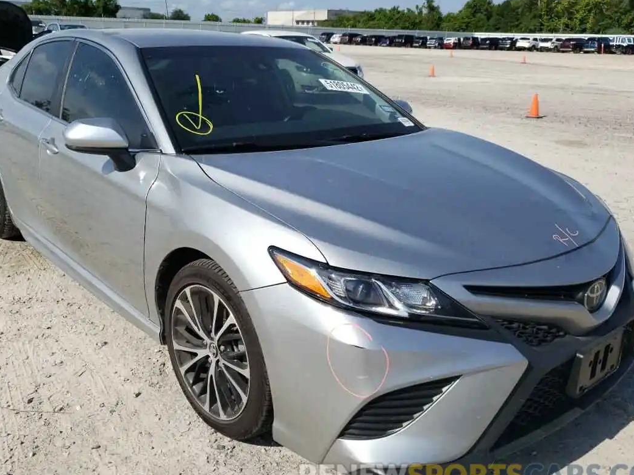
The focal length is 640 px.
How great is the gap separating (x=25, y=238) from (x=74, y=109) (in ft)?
4.32

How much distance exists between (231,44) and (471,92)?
15.3m

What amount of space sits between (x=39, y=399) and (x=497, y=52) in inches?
2316

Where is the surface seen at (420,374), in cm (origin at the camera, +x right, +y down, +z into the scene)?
(34, 44, 208)

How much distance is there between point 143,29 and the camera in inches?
148

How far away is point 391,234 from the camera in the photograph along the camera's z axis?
229 cm

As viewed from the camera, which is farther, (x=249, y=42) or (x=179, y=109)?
(x=249, y=42)

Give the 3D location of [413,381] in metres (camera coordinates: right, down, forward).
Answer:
(0.31, 0.47, 2.08)

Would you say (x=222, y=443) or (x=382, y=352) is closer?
(x=382, y=352)

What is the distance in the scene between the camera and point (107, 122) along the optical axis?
9.79 ft

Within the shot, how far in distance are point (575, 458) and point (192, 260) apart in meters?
1.77

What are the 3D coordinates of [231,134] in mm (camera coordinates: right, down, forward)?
(-412, -501, 3067)

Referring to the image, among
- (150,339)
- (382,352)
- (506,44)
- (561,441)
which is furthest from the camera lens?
(506,44)

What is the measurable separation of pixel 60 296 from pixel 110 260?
45.8 inches

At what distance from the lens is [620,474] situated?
8.39 ft

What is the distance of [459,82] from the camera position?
21.6 meters

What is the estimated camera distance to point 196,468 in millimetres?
2589

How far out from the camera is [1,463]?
2.62 meters

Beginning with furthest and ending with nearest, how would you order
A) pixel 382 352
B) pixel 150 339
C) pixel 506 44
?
pixel 506 44
pixel 150 339
pixel 382 352

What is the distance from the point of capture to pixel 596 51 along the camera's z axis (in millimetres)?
53392

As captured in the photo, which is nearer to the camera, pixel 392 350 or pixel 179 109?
pixel 392 350

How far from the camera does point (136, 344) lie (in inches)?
141

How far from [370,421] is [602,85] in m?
21.8
